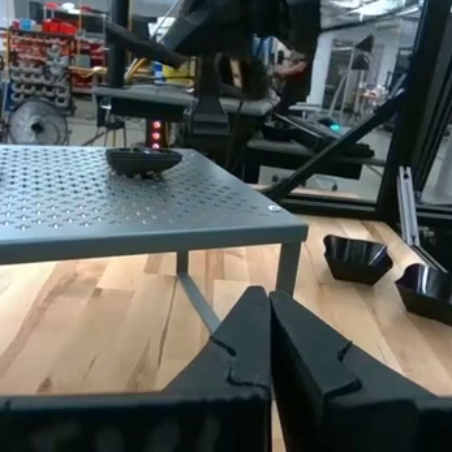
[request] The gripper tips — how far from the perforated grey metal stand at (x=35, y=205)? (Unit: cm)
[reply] 19.5 cm.
